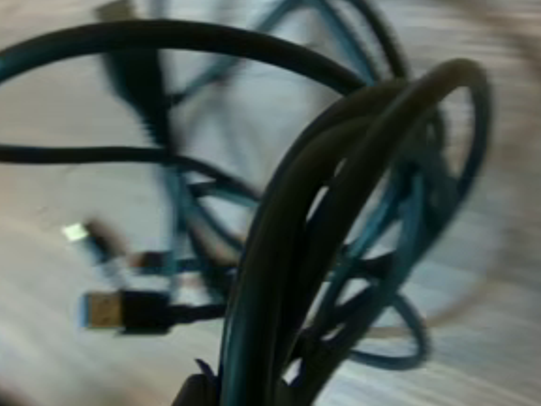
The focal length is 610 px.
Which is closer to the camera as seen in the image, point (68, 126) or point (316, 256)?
point (316, 256)

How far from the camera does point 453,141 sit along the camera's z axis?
0.218 m

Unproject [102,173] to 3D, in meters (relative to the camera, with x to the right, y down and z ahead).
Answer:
(-0.097, -0.017, 0.346)

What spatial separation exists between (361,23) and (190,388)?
16.8 cm

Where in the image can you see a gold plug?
(113, 311)

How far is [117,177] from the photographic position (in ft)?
1.111

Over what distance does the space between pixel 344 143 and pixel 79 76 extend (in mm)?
262

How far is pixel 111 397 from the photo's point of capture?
1.442 ft

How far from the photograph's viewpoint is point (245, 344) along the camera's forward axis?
0.082m

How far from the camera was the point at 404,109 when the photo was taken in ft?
0.331

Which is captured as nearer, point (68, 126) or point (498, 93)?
point (498, 93)

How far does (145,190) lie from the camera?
0.328 meters

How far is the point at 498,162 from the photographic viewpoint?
0.694 ft

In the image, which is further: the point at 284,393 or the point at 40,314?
the point at 40,314

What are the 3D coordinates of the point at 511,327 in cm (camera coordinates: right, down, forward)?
(9.0, 4.6, 23.3)

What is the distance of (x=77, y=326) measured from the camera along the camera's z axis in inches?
16.94

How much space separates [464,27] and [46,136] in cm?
25.8

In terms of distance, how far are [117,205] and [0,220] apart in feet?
0.469
